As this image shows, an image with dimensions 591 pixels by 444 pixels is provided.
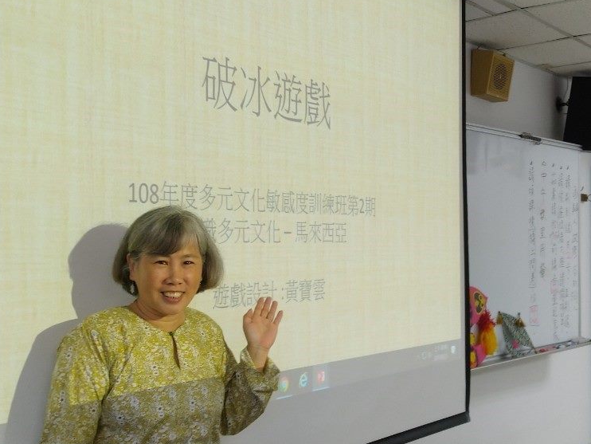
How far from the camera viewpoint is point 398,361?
2.58m

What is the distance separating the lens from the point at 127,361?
60.7 inches

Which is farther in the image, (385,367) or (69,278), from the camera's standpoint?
(385,367)

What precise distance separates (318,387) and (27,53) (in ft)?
4.20

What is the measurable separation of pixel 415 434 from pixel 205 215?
127cm

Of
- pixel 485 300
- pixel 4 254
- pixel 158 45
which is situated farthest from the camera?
pixel 485 300

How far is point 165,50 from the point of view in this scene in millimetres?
1864

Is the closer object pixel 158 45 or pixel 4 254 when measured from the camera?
pixel 4 254

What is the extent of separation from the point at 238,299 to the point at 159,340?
442 mm

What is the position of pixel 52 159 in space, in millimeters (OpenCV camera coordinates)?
(-536, -139, 1646)

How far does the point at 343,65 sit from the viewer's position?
2371 millimetres

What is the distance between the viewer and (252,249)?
6.76 feet

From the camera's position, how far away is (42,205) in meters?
1.63

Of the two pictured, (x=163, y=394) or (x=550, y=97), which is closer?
(x=163, y=394)

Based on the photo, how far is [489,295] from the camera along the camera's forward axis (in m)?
3.68

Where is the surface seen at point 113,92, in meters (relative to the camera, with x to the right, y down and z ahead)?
(-0.43, -0.31, 1.76)

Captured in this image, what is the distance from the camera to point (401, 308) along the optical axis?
258cm

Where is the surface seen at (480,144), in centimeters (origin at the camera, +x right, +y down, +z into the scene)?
(95, -39, 363)

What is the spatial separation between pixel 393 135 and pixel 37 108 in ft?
4.30

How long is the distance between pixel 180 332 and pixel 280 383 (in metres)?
0.58

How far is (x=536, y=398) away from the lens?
418 cm

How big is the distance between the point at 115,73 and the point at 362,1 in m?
1.05

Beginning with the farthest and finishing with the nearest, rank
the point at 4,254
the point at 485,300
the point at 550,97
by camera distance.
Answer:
1. the point at 550,97
2. the point at 485,300
3. the point at 4,254
